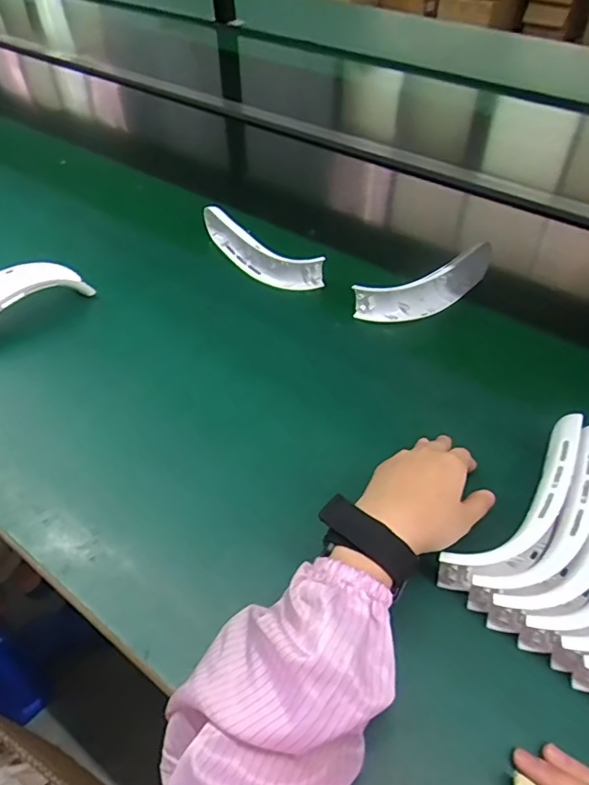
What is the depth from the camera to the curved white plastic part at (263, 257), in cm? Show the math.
Opposite edges: (206, 228), (324, 284)
Real size across the view ≈ 17.6 cm
Size in the image = √((324 - 206)² + (284 - 228)²) = 131 px
Focal length ≈ 540 px
Distance = focal length · real size / size in the image = 540 · 17.6 / 131 = 72.5 cm
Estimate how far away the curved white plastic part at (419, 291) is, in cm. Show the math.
Opposite edges: (354, 313), (488, 269)
Real size across the view ≈ 17.4 cm
Size in the image = √((488 - 354)² + (313 - 269)²) = 141 px
Distance = focal length · real size / size in the image = 540 · 17.4 / 141 = 66.6 cm
